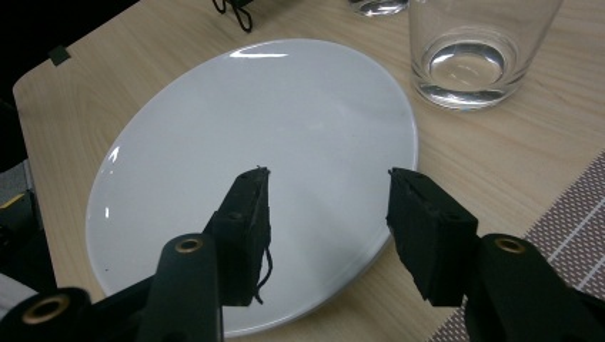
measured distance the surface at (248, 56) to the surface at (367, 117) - 112mm
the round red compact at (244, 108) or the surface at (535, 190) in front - no round red compact visible
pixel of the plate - (236, 143)
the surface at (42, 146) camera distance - 284mm
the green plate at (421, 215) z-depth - no green plate in view
